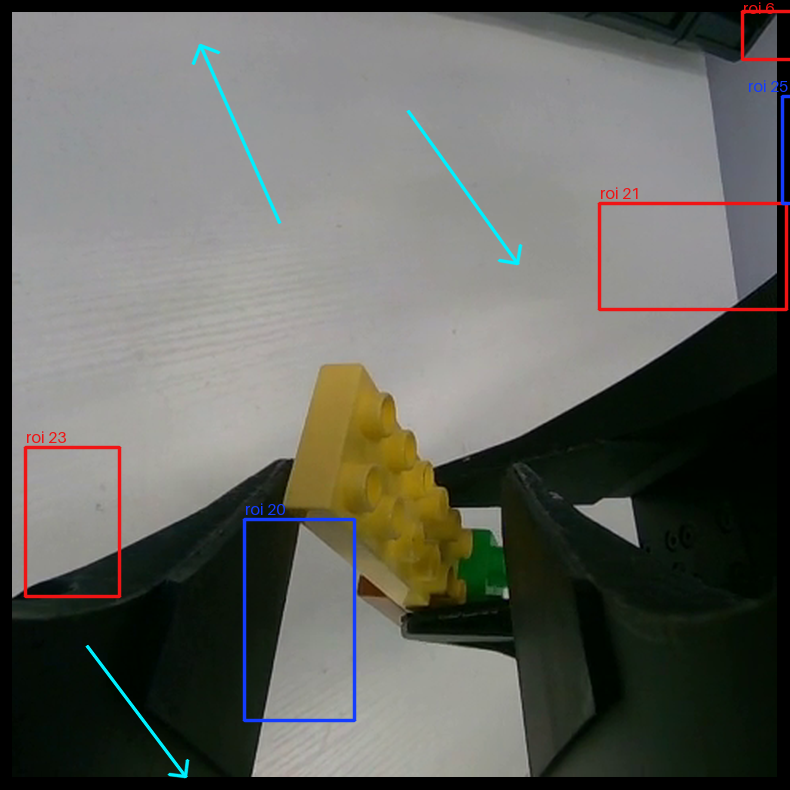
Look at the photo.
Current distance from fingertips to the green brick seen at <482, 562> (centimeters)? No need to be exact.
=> 6
